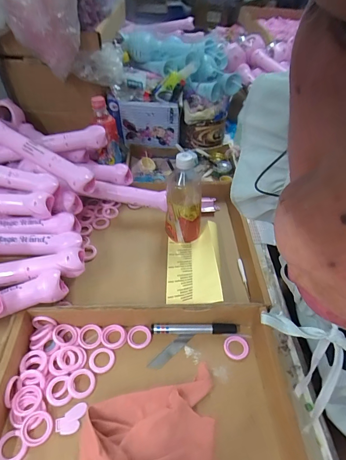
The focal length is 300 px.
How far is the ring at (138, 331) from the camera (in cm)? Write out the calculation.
Edges: (127, 337), (152, 337)
Real size across the view ~ 4.0 cm
Size in the image = 152 - 127 = 25 px
Depth = focal length * real size / size in the image = 300 * 4.0 / 25 = 48.0 cm
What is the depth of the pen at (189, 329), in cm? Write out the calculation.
Edges: (151, 329), (238, 328)
Real size across the view ~ 13.9 cm
Size in the image = sqrt((238 - 151)**2 + (329 - 328)**2) = 87 px
Depth = focal length * real size / size in the image = 300 * 13.9 / 87 = 47.9 cm
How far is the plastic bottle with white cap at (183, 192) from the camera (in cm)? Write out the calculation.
Edges: (185, 151), (182, 243)
Real size across the view ~ 18.0 cm
Size in the image = sqrt((185 - 182)**2 + (243 - 151)**2) = 92 px
Depth = focal length * real size / size in the image = 300 * 18.0 / 92 = 58.7 cm
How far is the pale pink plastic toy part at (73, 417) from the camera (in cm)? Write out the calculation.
Edges: (55, 431), (87, 407)
Real size across the view ~ 5.3 cm
Size in the image = sqrt((87 - 55)**2 + (431 - 407)**2) = 40 px
Depth = focal length * real size / size in the image = 300 * 5.3 / 40 = 39.8 cm
